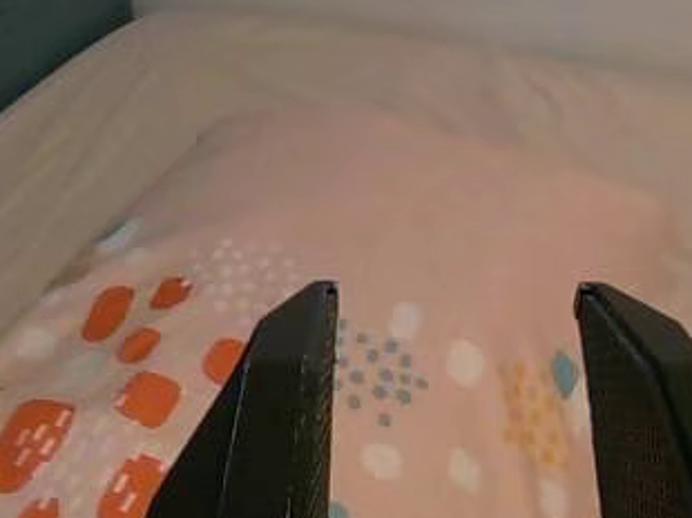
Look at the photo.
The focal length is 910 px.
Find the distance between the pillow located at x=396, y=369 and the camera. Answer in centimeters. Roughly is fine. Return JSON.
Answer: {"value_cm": 43}
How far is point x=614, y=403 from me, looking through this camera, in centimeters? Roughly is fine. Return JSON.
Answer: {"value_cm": 10}
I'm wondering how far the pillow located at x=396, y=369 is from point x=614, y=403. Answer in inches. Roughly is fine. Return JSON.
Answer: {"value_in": 13}
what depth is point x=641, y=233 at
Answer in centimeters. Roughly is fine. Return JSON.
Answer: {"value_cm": 64}
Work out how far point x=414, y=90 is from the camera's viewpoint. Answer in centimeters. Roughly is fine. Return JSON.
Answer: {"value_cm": 90}
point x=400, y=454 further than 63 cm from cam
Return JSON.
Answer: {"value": false}
